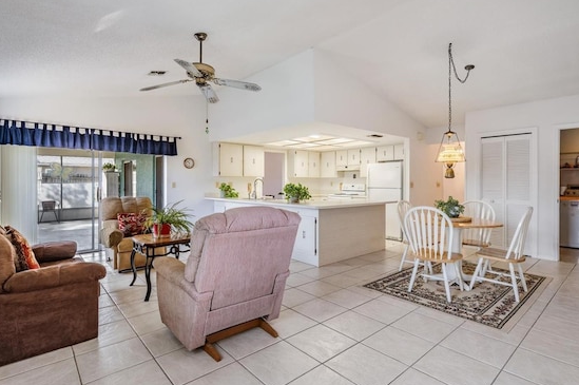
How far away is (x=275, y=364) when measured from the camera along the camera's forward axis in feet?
6.74

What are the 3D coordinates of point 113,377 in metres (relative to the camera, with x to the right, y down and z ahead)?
(-1.10, 1.16, 1.95)

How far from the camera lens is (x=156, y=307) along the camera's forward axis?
3.05 meters

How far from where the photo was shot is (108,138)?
5326 millimetres

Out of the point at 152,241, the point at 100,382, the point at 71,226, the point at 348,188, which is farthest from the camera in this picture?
the point at 348,188

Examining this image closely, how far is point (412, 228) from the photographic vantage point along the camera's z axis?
3329 mm

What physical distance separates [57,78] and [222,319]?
3.91 meters

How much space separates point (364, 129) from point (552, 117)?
288 centimetres

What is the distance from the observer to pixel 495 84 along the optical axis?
4.49 m

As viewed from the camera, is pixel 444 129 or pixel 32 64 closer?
pixel 32 64

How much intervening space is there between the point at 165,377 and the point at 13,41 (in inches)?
126

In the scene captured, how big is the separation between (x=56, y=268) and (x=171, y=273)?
2.72ft

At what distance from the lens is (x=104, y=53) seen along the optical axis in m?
3.44

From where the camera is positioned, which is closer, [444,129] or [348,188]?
[444,129]

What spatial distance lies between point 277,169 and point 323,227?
3725 mm

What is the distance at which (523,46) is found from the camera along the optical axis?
3646 mm

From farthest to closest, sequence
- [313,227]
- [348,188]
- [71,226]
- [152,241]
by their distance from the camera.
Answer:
[348,188]
[71,226]
[313,227]
[152,241]

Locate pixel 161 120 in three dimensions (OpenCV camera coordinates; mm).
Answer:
(-2442, -1375, 5946)

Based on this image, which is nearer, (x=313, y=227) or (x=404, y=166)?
(x=313, y=227)

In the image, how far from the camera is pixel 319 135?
5.49m

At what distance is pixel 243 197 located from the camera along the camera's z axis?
723 cm

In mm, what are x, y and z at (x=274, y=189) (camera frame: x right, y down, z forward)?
(-373, -80, 7951)

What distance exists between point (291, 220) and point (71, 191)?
4871 mm
